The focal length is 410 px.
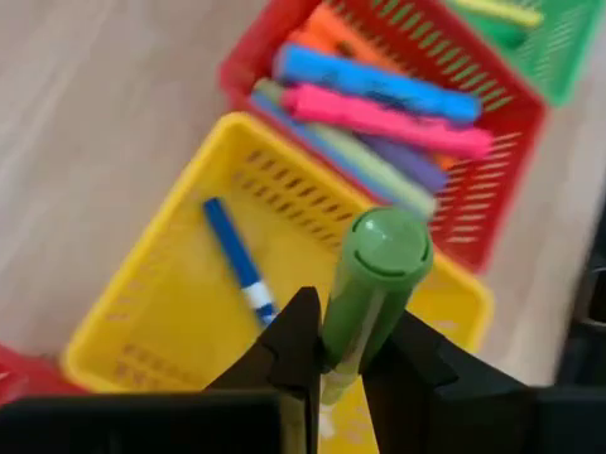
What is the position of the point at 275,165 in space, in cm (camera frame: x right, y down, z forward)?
(-1.2, -2.6, 17.5)

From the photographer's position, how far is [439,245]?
0.195 meters

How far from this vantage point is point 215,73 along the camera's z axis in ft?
0.728

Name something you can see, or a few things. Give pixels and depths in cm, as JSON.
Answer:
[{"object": "red tray", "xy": [494, 120], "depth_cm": 23.4}, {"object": "green-capped marker", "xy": [374, 284], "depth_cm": 5.7}, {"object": "yellow tray", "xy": [178, 271], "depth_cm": 20.0}]

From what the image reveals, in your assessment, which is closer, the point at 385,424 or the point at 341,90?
the point at 385,424

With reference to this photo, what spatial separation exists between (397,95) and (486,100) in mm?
59

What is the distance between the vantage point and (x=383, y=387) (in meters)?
0.077

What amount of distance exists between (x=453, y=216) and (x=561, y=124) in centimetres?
18.0

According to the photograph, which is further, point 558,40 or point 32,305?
point 558,40

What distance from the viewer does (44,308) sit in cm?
17.9

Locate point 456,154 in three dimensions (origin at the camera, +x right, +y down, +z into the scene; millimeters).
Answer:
(83, -40, 224)

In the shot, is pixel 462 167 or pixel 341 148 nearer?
pixel 341 148

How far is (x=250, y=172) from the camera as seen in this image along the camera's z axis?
191mm

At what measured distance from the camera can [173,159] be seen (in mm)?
208

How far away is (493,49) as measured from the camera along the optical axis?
0.208 m

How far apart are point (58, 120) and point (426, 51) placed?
191 mm

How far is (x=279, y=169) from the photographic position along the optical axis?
0.177 m

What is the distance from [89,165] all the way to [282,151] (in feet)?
0.321
